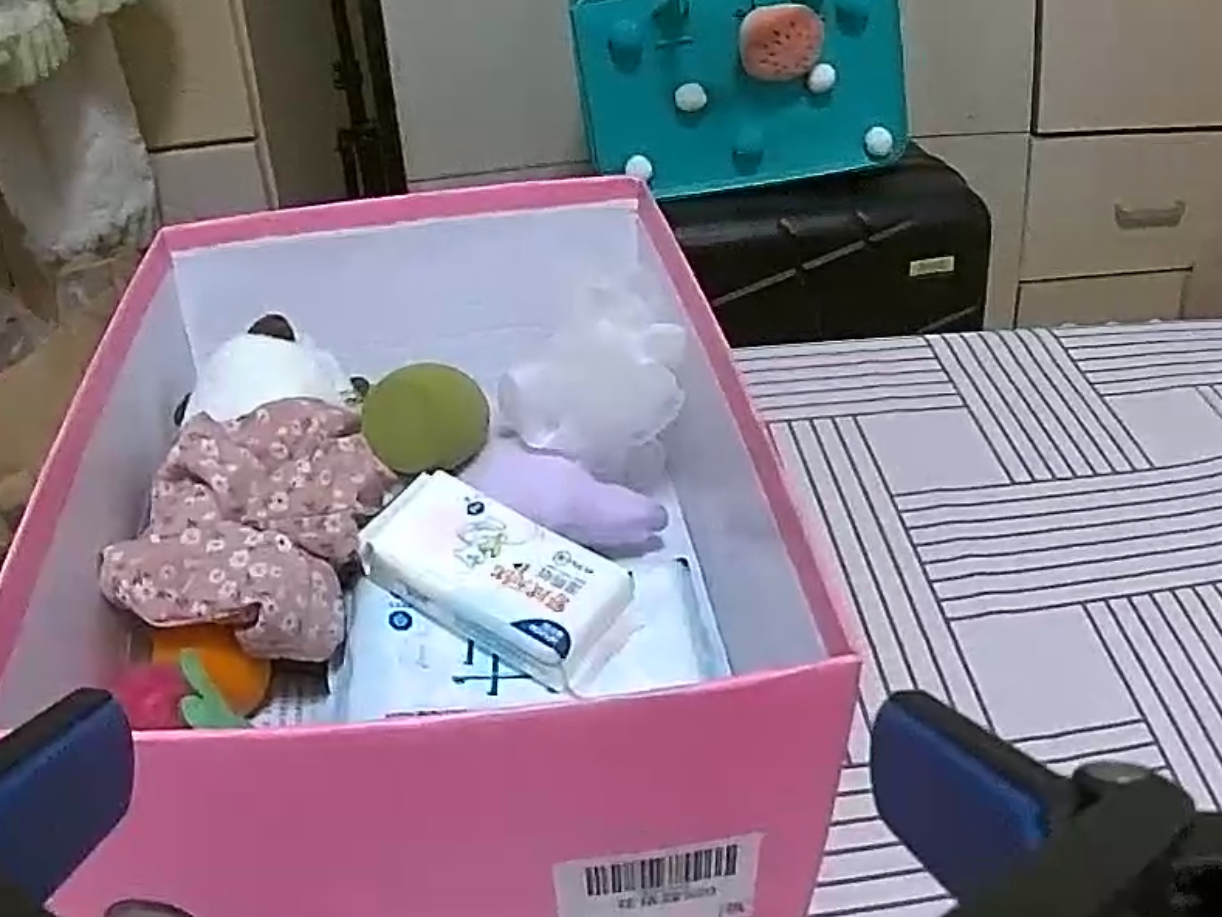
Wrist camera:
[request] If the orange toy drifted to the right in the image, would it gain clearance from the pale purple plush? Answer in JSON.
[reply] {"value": "no"}
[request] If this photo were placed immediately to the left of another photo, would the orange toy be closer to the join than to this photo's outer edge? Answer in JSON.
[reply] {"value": "no"}
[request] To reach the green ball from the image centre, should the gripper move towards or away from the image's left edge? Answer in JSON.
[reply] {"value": "towards"}
